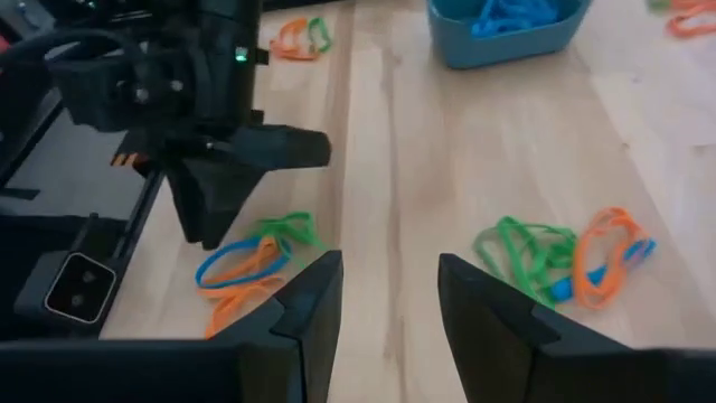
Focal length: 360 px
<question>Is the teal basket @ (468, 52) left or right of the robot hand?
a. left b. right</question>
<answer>b</answer>
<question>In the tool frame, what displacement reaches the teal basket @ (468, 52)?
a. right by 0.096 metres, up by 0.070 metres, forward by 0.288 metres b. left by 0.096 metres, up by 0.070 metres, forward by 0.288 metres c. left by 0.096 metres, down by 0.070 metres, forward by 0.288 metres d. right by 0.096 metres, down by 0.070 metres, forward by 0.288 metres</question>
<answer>a</answer>
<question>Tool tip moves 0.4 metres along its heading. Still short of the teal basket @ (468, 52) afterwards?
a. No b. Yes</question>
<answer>a</answer>
